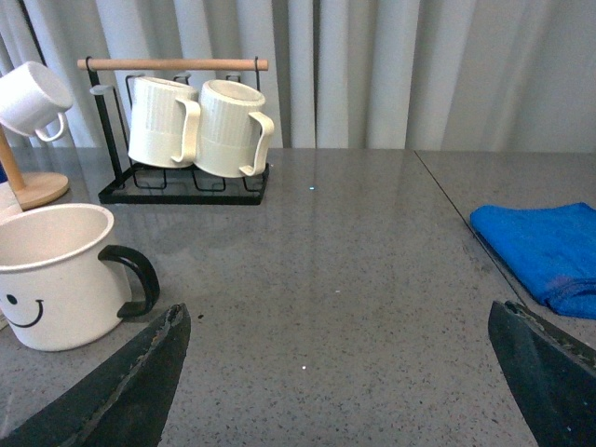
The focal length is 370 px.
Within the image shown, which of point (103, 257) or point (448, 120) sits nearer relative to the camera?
point (103, 257)

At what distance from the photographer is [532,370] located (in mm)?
83

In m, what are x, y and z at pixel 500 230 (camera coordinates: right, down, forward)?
(0.224, 0.003, 0.409)

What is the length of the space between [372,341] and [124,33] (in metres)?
0.639

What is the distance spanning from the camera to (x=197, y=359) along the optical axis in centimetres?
28.4

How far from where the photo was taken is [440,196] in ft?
1.772

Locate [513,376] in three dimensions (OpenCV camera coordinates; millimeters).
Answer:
(52, 36, 89)

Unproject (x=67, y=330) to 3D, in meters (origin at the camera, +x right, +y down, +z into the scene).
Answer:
(-0.173, 0.077, 0.276)

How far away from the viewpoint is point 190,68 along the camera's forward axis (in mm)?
478

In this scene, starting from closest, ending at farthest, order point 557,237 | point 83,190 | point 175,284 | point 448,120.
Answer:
point 175,284
point 557,237
point 83,190
point 448,120

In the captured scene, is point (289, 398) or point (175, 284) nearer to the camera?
point (289, 398)

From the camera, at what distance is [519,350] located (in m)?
0.086

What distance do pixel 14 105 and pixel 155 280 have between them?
0.342 metres

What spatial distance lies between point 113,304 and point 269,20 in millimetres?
542

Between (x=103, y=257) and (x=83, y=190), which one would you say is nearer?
(x=103, y=257)

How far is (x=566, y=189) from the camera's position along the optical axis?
0.567 m

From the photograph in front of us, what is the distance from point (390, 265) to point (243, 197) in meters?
0.225

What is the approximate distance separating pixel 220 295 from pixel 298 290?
0.074 m

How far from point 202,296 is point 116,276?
0.080 meters

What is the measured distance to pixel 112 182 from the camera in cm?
58.3

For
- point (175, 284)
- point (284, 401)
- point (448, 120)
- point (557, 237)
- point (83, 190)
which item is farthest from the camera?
point (448, 120)

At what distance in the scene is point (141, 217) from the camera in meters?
0.476

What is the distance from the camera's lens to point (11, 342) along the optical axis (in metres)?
0.297
